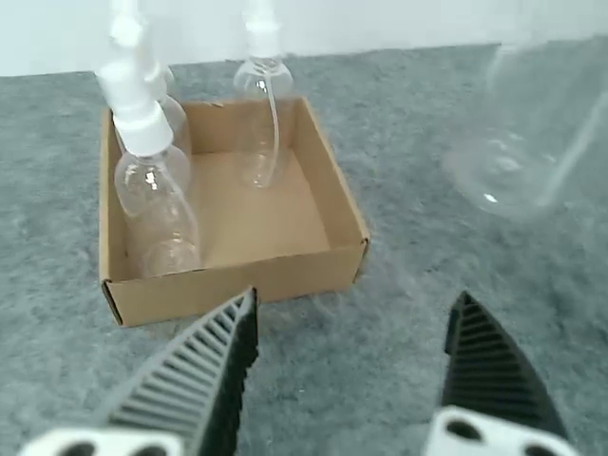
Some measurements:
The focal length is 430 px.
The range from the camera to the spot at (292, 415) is 25.0 centimeters.
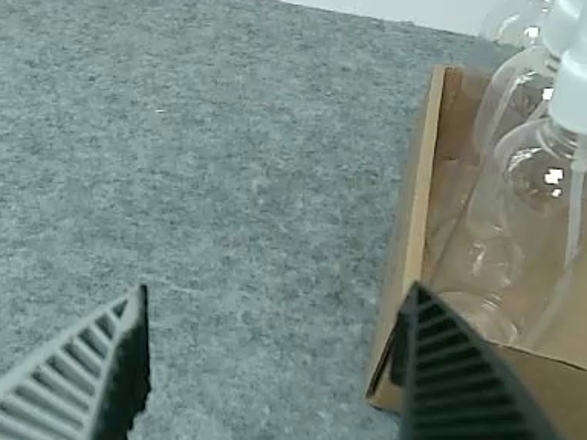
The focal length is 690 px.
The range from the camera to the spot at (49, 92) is 39.9 centimeters.
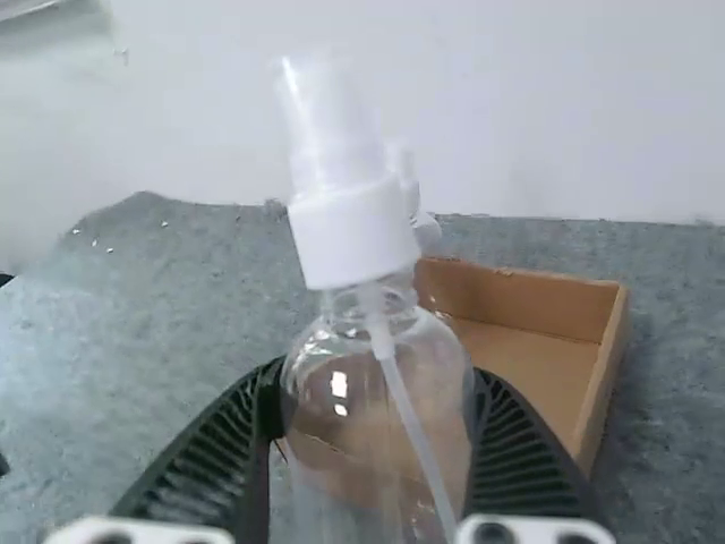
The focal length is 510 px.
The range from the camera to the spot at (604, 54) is 40.6 centimeters.
